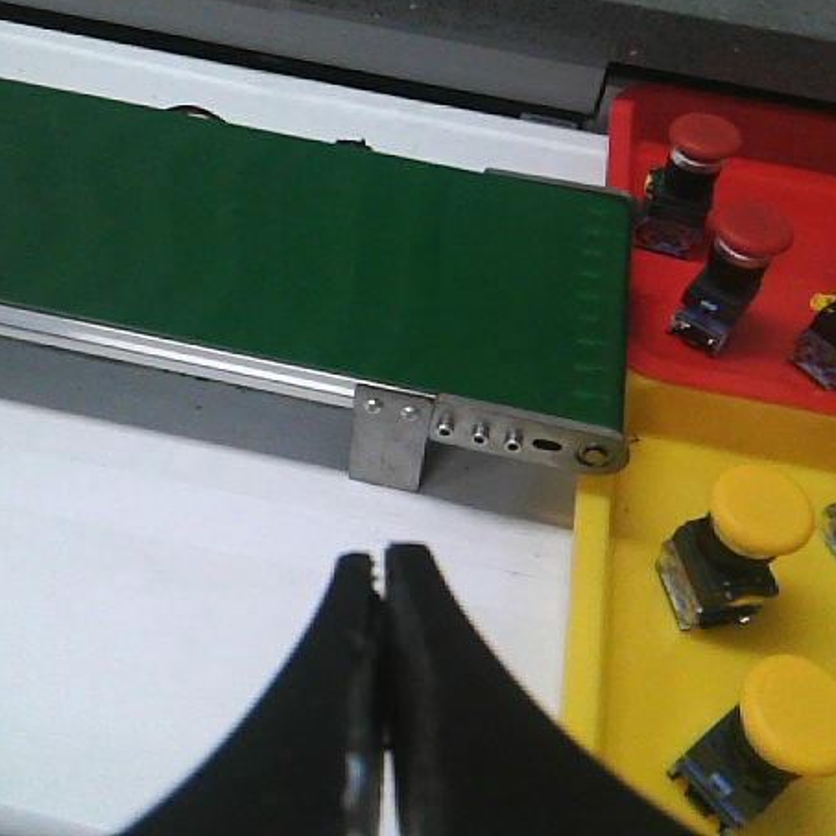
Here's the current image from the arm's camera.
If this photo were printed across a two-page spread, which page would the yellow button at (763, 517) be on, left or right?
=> right
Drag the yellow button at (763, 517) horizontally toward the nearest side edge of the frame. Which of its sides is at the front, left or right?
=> right
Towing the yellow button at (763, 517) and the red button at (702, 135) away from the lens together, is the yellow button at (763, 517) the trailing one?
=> yes
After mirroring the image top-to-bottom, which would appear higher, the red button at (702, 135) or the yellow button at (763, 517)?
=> the yellow button
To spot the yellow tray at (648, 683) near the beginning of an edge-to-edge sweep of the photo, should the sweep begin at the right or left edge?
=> right
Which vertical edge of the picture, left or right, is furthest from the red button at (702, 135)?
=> left
